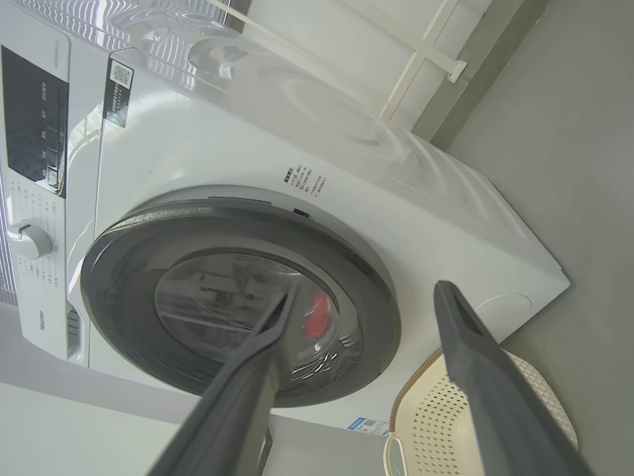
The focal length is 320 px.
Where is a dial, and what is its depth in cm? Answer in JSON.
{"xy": [29, 240], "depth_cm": 42.3}
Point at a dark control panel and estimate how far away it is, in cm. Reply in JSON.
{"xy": [34, 119], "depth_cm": 35.0}
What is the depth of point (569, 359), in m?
0.510
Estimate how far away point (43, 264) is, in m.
0.468
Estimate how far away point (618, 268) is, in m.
0.491
